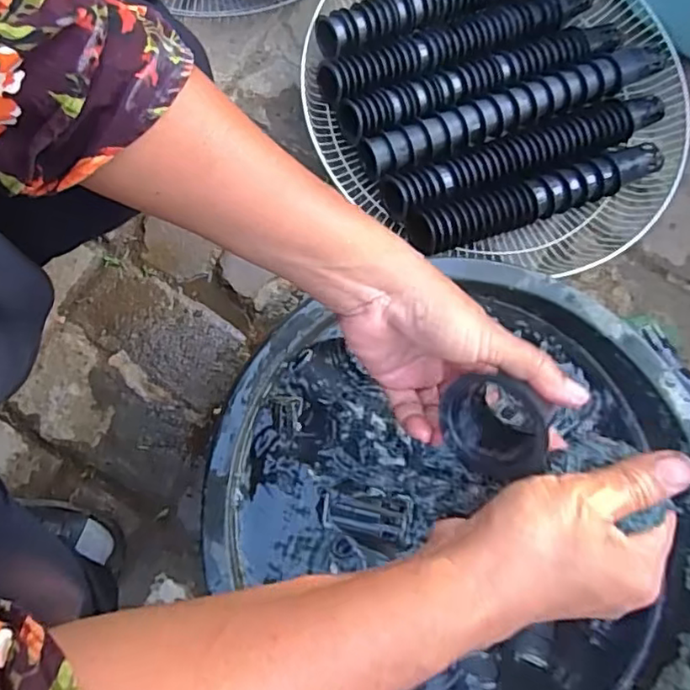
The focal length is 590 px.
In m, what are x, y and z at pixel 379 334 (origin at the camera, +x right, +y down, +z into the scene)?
(0.016, -0.009, 0.331)

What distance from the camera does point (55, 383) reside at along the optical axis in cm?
62.1

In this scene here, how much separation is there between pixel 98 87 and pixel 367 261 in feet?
0.518

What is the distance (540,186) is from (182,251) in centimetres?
40.4

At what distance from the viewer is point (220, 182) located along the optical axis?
0.900 ft

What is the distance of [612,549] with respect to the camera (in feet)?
0.995

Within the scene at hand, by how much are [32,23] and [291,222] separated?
0.150 m

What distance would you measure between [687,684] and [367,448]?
284 mm

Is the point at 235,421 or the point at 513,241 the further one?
the point at 513,241

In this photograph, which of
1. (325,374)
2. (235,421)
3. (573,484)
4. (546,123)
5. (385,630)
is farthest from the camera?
(546,123)

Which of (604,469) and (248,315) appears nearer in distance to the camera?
(604,469)

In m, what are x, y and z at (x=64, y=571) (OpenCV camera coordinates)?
(-0.156, 0.122, 0.334)

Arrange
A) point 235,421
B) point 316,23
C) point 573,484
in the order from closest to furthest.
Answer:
point 573,484 → point 235,421 → point 316,23

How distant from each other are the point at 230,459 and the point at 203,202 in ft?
0.893

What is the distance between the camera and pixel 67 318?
627 millimetres

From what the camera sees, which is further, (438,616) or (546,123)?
(546,123)

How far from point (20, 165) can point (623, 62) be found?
715mm

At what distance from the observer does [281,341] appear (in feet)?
1.679

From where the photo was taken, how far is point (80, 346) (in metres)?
0.630

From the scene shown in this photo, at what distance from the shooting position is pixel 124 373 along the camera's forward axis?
64.2cm

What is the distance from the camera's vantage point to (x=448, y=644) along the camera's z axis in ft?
0.901

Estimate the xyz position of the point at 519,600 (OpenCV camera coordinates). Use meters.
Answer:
(0.067, 0.099, 0.287)

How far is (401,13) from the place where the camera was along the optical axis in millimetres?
641
